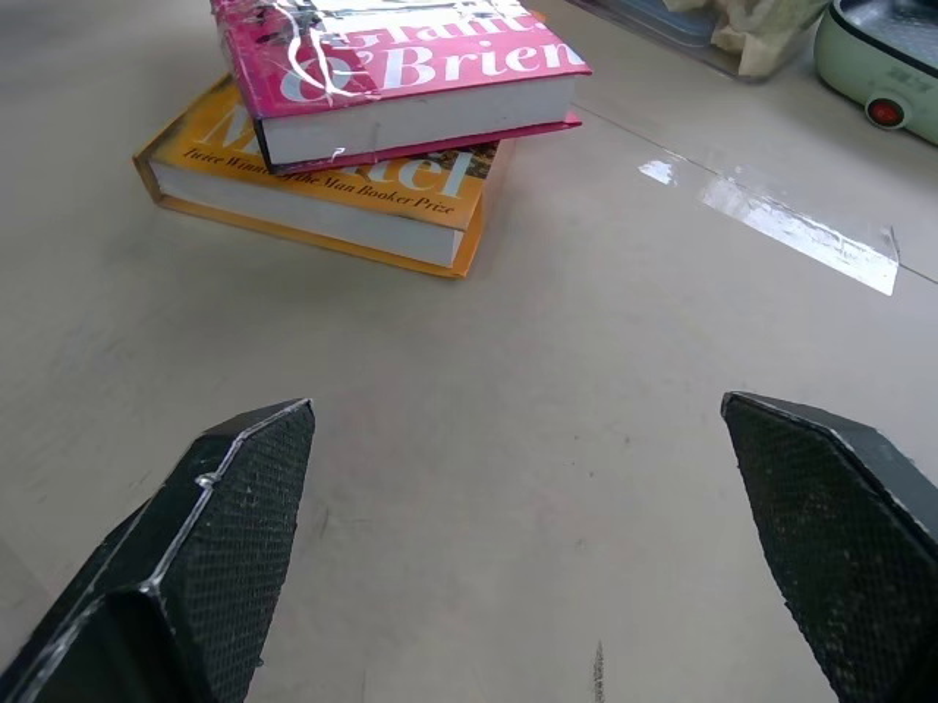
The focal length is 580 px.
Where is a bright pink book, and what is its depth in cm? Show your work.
Position in the image: (370, 81)
Edge pixels: (239, 86), (572, 86)
Apparent size = 572 - 239 = 333 px
Real size ≈ 13.6 cm
Distance = focal length · real size / apparent size = 580 · 13.6 / 333 = 23.7 cm
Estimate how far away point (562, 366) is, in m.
0.22
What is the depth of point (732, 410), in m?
0.10
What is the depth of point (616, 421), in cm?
20.6
